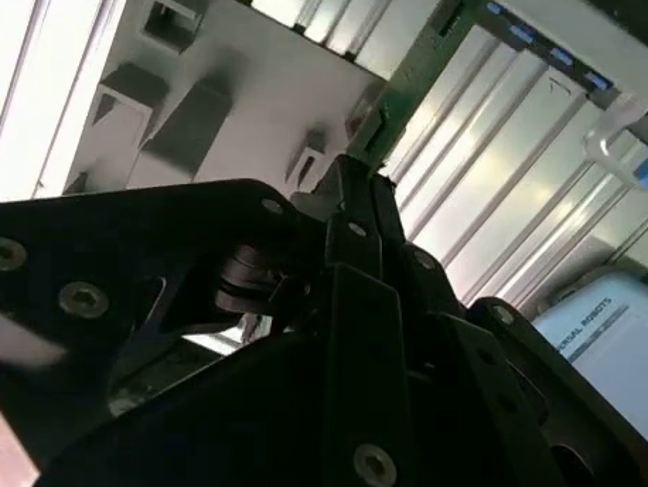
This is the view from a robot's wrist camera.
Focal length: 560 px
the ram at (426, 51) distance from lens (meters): 0.160
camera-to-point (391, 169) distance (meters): 0.434
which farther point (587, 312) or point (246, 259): point (587, 312)
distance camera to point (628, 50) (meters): 0.217
